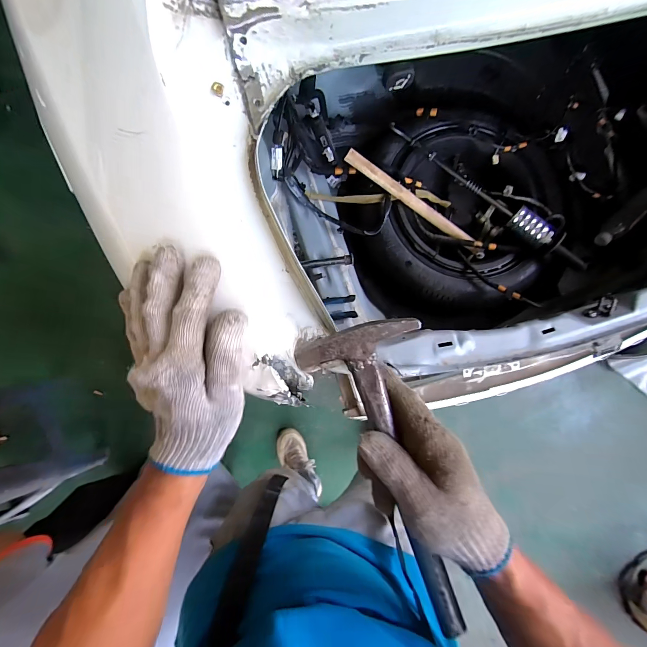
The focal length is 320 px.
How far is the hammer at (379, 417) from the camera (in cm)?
27.1
